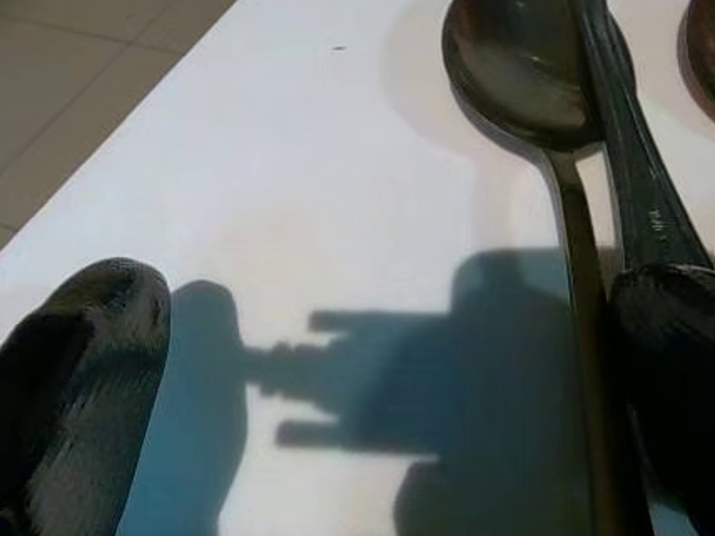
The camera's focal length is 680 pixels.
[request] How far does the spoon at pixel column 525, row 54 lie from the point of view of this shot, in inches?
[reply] 5.4 inches
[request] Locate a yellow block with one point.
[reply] not in the image
